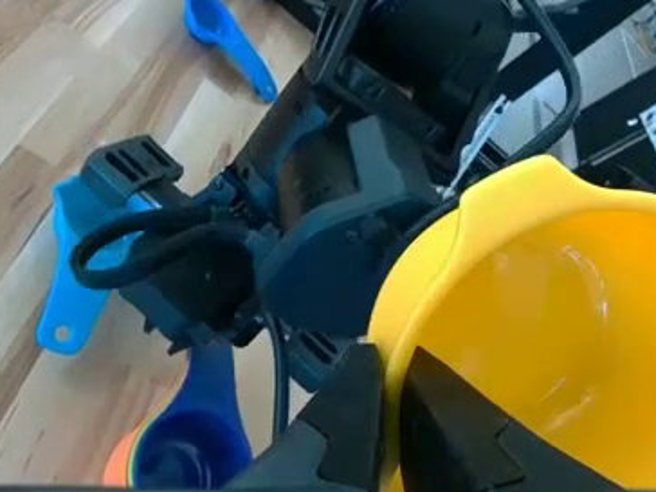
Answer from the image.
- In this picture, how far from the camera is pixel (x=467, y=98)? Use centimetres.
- The depth is 26 cm.
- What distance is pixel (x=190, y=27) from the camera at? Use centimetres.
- Approximately 59 cm.
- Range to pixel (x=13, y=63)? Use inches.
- The camera is 18 in from pixel (x=13, y=63).
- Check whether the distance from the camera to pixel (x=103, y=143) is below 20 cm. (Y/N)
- N
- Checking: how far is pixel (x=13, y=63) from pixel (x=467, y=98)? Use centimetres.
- Roughly 37 cm.
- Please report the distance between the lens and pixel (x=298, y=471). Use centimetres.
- Its depth is about 6 cm.
